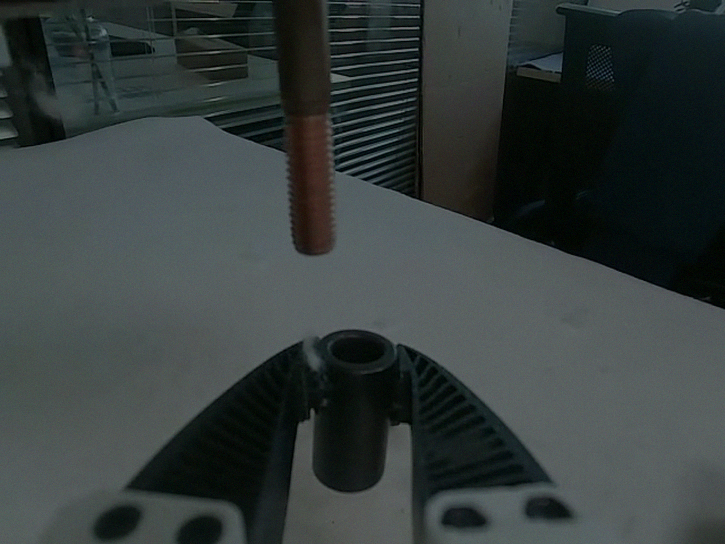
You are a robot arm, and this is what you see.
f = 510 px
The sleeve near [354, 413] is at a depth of 5.0 inches.
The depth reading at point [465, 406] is 4.2 inches.
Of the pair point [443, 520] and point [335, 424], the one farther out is point [335, 424].
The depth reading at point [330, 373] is 4.9 inches.
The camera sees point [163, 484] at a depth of 3.2 inches.
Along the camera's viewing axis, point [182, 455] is 3.5 inches out.
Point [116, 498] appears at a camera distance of 2.9 inches.
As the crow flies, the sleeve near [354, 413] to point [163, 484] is 2.1 inches.
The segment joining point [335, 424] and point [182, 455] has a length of 1.9 inches.
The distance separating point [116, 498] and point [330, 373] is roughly 2.3 inches.
